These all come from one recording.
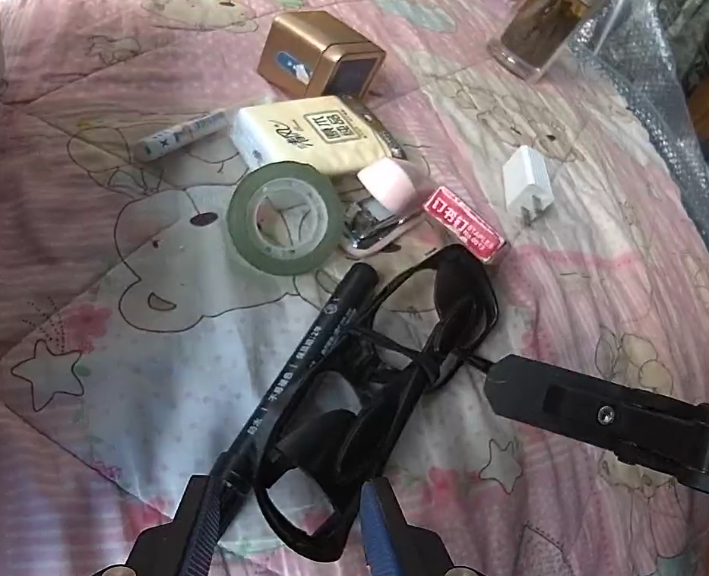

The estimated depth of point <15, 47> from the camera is 21 cm.
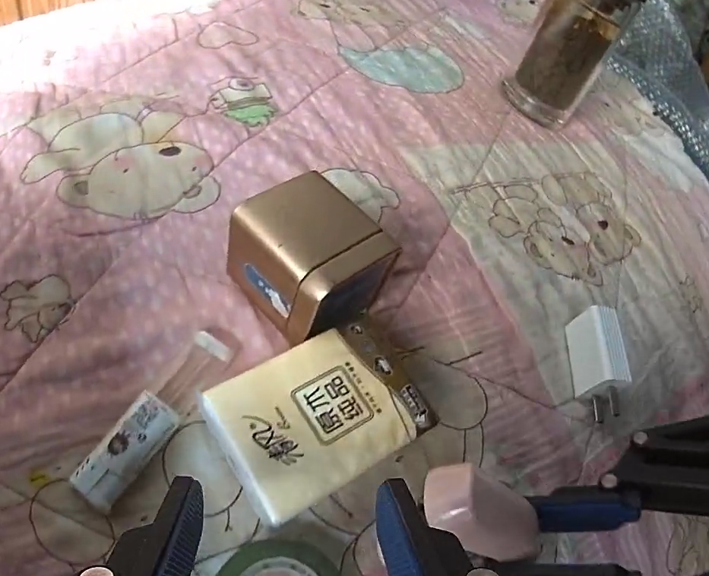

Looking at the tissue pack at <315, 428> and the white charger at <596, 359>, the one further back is the white charger.
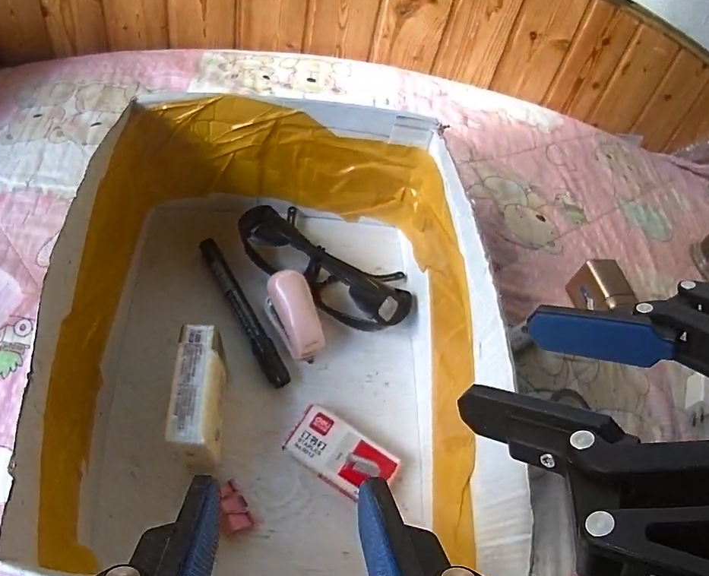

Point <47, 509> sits 17 cm from the camera.
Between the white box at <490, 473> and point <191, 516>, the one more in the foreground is point <191, 516>.
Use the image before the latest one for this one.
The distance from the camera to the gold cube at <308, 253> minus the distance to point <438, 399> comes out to -3 cm.
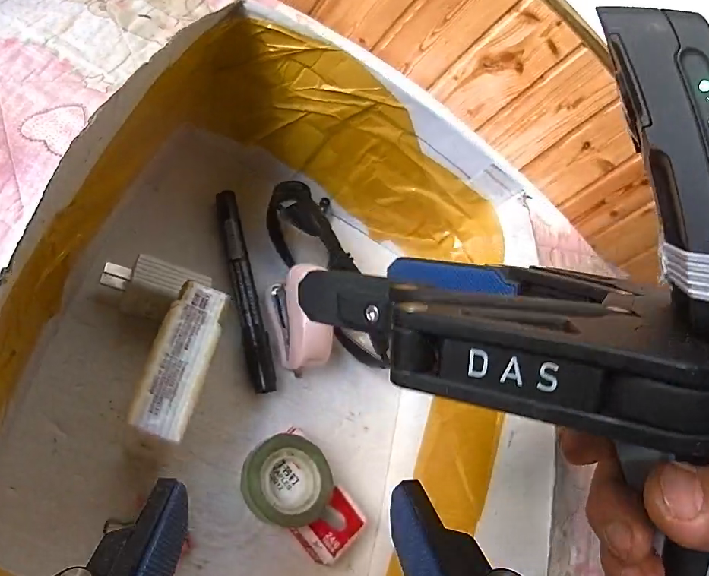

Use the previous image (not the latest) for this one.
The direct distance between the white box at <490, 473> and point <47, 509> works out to 22 cm.
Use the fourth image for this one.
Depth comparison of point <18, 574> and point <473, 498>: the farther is point <473, 498>.
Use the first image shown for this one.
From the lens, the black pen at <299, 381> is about 16 cm away.
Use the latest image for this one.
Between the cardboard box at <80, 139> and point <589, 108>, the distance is 62 cm.
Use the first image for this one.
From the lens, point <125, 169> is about 19 cm away.
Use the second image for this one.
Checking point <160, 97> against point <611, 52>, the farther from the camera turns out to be point <611, 52>.
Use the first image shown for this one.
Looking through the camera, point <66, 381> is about 14 cm away.
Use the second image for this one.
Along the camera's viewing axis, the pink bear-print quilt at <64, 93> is 25 cm out.
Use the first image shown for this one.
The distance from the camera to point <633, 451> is 11 cm.
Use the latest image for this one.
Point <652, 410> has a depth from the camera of 8 cm.
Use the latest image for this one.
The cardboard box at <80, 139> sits 13 cm from the camera.
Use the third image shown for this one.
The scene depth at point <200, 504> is 9 cm.
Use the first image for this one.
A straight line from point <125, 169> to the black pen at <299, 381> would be 13 cm long.
